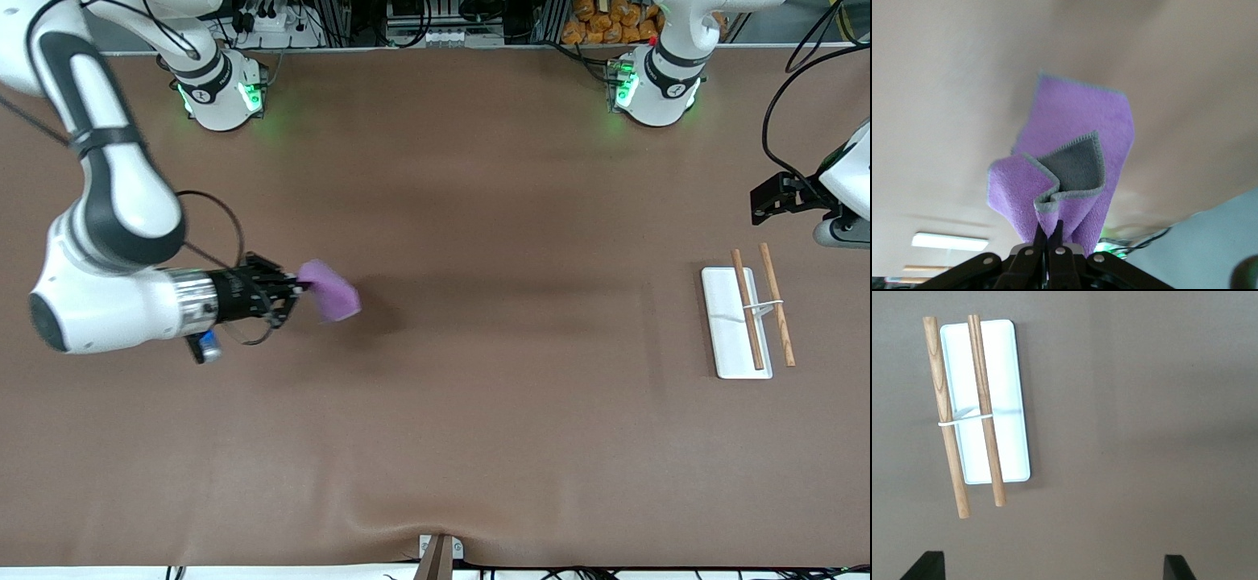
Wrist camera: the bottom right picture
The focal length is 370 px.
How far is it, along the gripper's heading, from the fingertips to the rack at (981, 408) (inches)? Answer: 11.5 in
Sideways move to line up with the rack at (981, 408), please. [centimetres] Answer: 10.7 cm to the left
